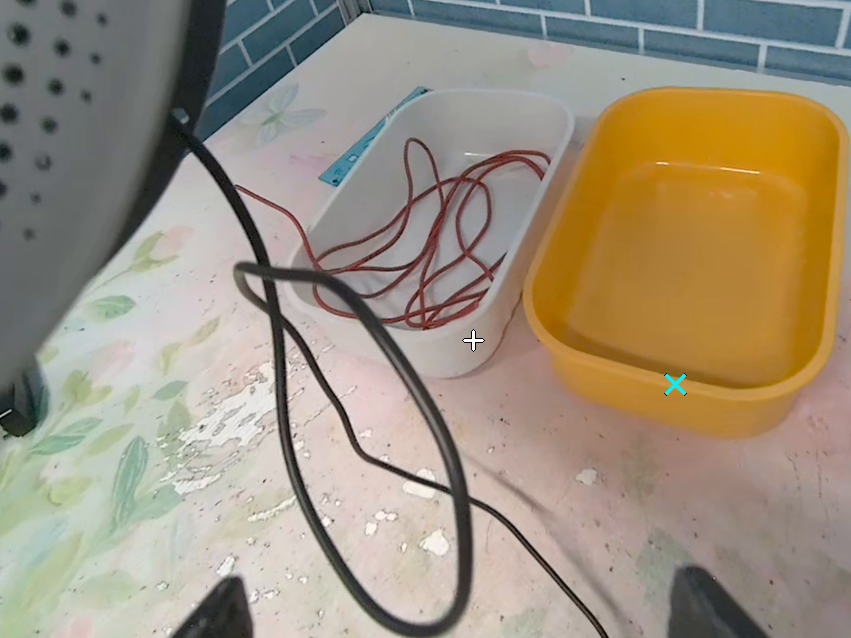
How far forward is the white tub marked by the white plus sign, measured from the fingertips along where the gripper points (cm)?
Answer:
25.2 cm.
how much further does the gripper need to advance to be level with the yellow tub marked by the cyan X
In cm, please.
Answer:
18.2 cm.
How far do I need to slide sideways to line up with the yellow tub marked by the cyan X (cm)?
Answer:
11.5 cm to the right.
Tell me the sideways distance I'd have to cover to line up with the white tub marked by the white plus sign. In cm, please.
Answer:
1.6 cm to the right.
